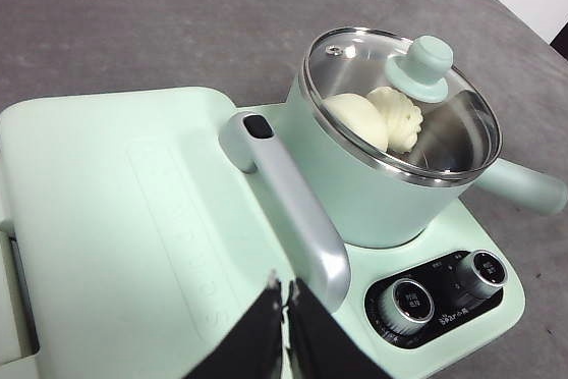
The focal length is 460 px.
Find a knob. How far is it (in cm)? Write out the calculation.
Position in the image: (406, 308)
Edge pixels: (385, 322), (426, 290)
Span in pixels = √((426 − 385)² + (322 − 290)²) = 52 px
Actual span ≈ 3.7 cm
Distance from the camera = focal length × actual span / span in pixels = 460 × 3.7 / 52 = 32.7 cm
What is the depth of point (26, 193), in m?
0.265
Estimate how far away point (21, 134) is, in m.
0.288
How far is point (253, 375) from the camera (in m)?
0.077
